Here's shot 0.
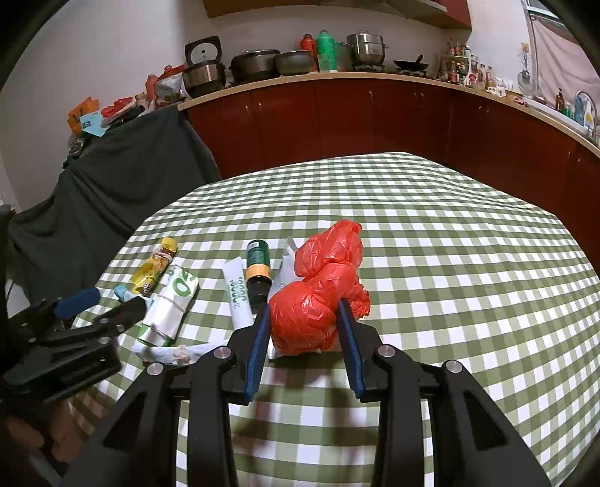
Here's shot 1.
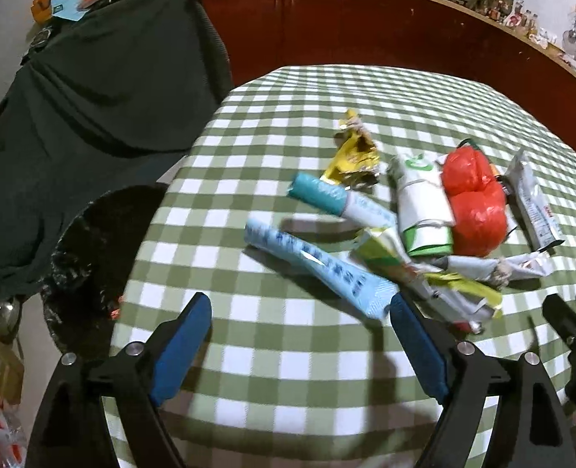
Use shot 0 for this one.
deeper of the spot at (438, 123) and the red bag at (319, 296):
the spot at (438, 123)
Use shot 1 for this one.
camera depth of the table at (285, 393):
10.6 centimetres
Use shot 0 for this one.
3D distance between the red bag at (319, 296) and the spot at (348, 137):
135.3 centimetres
